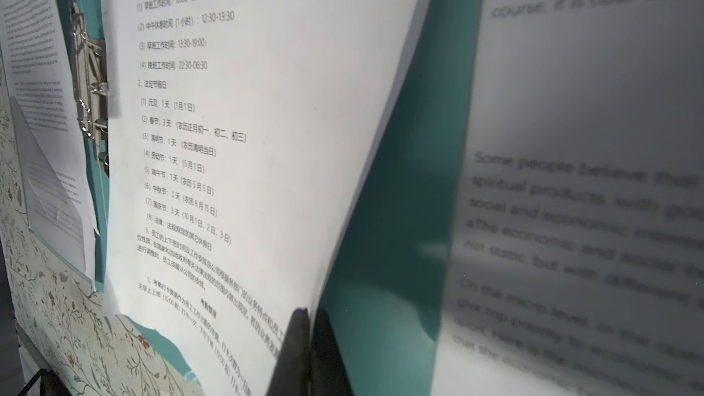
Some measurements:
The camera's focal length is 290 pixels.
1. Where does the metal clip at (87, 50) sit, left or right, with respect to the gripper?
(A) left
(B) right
A
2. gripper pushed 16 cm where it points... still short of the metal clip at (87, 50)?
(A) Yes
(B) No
B
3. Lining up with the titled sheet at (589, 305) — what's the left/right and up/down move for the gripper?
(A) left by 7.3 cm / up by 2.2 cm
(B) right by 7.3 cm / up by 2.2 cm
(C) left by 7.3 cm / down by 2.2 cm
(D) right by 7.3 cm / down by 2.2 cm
B
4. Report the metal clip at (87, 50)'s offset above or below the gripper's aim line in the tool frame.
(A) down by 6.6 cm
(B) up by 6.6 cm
B
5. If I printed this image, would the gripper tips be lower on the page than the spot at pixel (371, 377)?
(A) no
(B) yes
A
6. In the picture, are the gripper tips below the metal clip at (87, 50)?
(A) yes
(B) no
A
